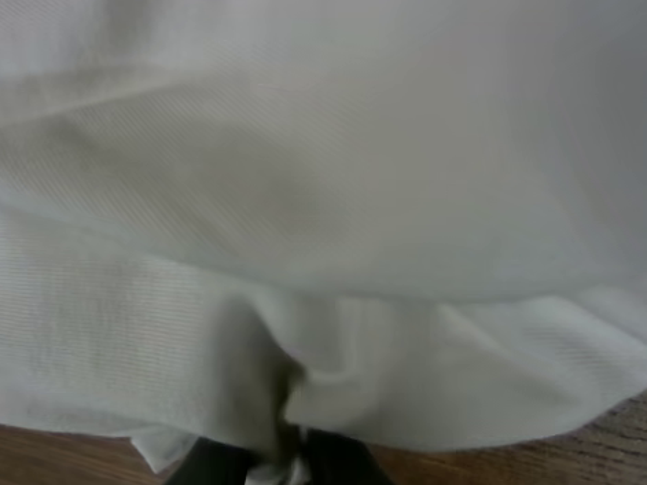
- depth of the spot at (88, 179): 4 inches
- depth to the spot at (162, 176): 4 inches
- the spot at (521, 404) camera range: 3 inches
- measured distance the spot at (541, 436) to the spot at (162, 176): 4 inches
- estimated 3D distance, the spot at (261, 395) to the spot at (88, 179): 2 inches
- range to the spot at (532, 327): 3 inches
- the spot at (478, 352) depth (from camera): 3 inches
